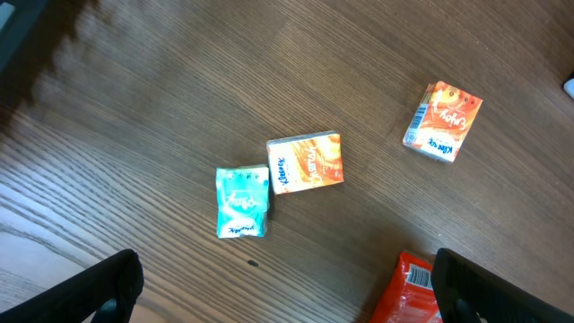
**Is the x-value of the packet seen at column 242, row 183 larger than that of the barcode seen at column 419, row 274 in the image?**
No.

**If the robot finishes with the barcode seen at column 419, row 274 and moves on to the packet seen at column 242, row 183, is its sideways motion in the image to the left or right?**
Left.

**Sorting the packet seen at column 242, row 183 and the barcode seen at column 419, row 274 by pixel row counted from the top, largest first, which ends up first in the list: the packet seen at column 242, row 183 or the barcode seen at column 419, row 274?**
The barcode.

